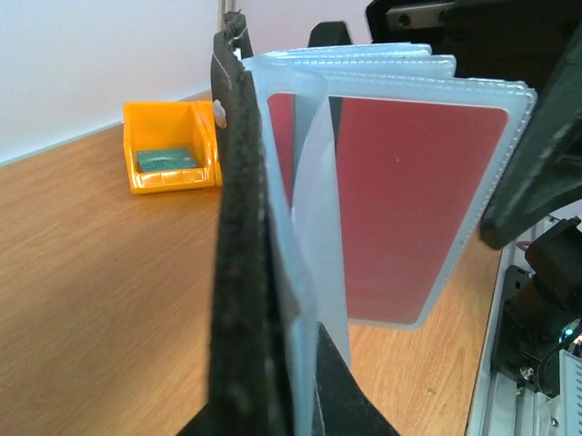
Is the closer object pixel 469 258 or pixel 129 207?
pixel 129 207

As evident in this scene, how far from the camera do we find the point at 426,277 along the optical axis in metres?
0.115

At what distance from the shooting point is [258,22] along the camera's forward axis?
31.15 inches

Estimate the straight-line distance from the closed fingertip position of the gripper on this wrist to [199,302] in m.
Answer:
0.343

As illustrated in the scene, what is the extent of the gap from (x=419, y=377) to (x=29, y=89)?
2.233 feet

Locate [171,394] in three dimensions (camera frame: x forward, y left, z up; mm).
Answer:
(334, 110, -170)

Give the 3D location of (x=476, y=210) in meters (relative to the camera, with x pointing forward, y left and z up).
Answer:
(0.099, -0.053, 0.001)

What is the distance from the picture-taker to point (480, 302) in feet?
1.592

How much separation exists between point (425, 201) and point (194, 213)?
0.464 metres

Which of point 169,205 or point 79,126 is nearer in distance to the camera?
point 169,205

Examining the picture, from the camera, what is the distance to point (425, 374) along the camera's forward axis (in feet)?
1.284

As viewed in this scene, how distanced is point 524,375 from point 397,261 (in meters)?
0.402

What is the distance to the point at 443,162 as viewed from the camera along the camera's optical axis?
0.087 m

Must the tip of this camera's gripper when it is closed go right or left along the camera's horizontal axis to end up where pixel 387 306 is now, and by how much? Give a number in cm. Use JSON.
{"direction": "right", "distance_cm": 3.5}

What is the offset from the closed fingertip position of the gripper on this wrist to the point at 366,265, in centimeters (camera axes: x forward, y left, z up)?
(2.1, -2.5, 1.7)

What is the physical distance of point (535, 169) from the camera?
0.314 feet

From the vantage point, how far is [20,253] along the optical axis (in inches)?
16.70

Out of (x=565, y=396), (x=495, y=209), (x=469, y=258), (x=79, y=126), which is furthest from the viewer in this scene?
(x=79, y=126)

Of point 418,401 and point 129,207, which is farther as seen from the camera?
point 129,207

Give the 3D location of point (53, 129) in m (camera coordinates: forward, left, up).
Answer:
(0.606, 0.404, 0.148)

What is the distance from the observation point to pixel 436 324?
0.445 m

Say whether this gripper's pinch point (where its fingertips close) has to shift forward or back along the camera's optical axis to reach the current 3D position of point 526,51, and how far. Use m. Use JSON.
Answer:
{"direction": "forward", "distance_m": 0.037}

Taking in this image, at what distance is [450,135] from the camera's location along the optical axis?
8.1cm

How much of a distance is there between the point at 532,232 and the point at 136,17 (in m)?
0.801

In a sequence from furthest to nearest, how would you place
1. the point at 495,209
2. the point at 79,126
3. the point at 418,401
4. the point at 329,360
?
the point at 79,126
the point at 418,401
the point at 495,209
the point at 329,360

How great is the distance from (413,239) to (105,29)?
691 mm
